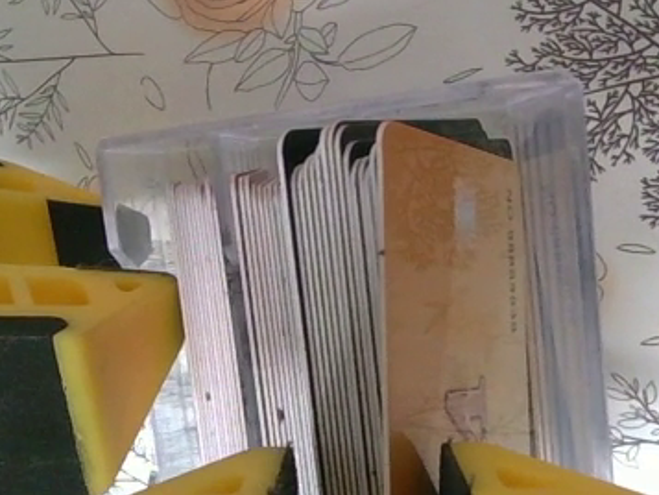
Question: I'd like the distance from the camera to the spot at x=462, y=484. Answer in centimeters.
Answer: 7.8 centimeters

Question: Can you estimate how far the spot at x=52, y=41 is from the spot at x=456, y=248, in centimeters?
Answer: 15.3 centimeters

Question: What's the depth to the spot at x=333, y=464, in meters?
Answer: 0.114 meters

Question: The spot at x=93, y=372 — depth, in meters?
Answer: 0.121 meters

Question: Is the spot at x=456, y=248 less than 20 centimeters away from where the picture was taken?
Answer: yep

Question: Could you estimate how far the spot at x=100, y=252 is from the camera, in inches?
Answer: 7.0 inches

